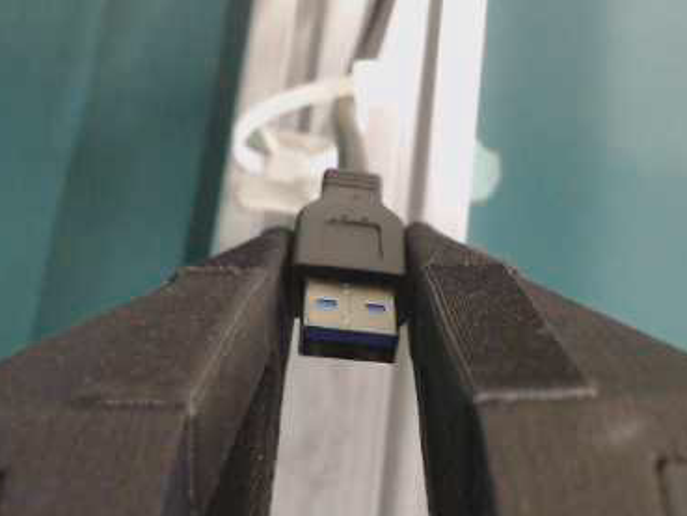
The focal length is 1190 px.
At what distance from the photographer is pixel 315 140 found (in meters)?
0.280

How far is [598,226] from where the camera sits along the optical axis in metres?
0.315

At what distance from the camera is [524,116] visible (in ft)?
1.066

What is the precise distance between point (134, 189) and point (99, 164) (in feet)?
0.038

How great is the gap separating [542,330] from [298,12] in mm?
217

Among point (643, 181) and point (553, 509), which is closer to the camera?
point (553, 509)

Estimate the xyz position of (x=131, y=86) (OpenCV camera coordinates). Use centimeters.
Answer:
(-5.7, -4.6, 32.1)

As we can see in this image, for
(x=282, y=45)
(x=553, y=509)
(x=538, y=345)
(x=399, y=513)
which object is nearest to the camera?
(x=553, y=509)

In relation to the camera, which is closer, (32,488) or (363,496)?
(32,488)

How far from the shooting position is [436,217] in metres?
0.289

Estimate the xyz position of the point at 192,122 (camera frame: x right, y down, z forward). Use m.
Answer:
(-0.041, -0.037, 0.319)

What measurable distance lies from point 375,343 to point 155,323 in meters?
0.053

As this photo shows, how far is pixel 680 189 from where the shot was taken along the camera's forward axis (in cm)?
32.0

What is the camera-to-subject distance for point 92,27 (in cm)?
32.6

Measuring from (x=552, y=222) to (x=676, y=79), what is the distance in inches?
2.32

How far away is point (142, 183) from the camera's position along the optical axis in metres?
0.312

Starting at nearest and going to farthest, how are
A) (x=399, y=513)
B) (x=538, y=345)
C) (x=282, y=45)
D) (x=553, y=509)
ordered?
(x=553, y=509) < (x=538, y=345) < (x=399, y=513) < (x=282, y=45)

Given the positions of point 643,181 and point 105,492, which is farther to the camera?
point 643,181

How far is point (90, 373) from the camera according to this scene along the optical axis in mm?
93

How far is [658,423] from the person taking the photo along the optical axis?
8.1 cm

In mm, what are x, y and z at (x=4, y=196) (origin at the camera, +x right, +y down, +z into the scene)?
(-88, -16, 309)

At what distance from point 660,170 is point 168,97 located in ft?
0.444
